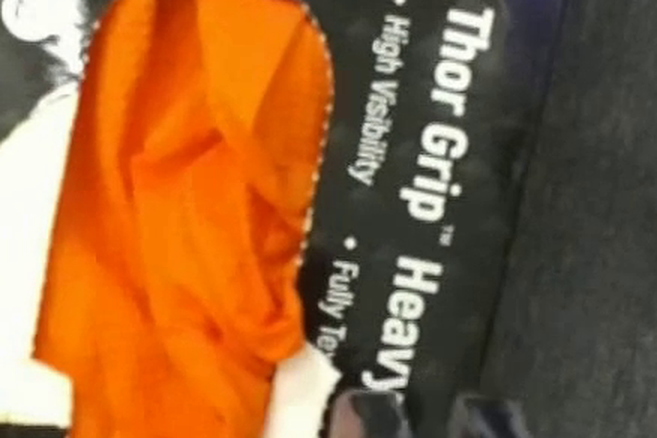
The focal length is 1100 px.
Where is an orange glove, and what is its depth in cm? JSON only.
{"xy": [170, 303], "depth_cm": 18.0}
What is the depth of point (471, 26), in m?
0.179
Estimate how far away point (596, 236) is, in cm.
25.8
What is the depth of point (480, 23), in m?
0.179
